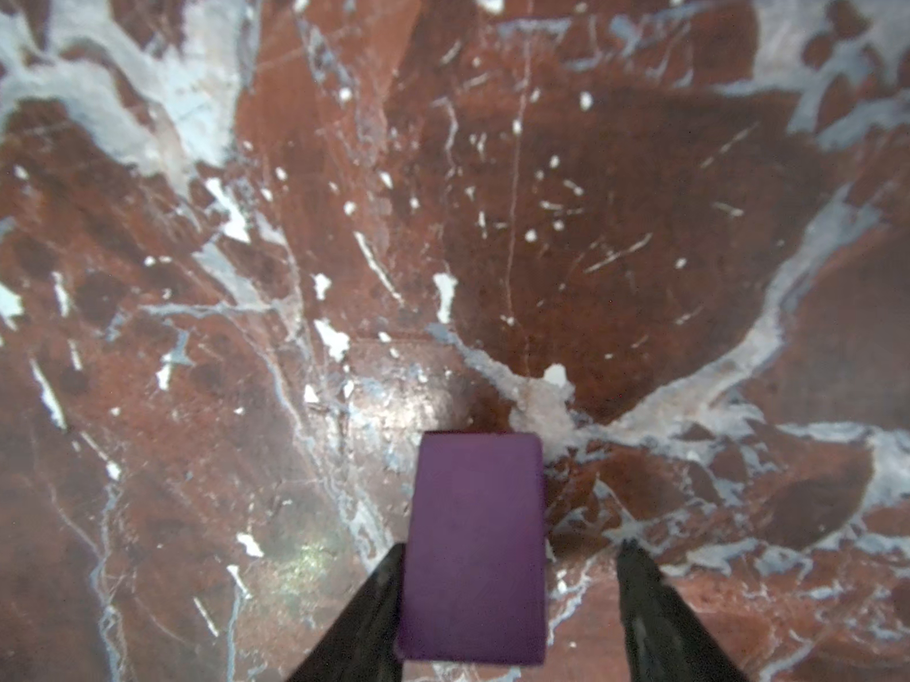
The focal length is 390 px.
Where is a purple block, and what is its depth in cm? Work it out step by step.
Position in the image: (473, 563)
Endpoints: (407, 543), (544, 550)
Span in pixels = sqrt((544 - 407)^2 + (550 - 543)^2) = 137 px
Physical span: about 2.9 cm
Distance = focal length * physical span / span in pixels = 390 * 2.9 / 137 = 8.3 cm
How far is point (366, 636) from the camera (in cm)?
6.7
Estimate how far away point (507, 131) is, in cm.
7.3
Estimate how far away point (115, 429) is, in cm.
10.2
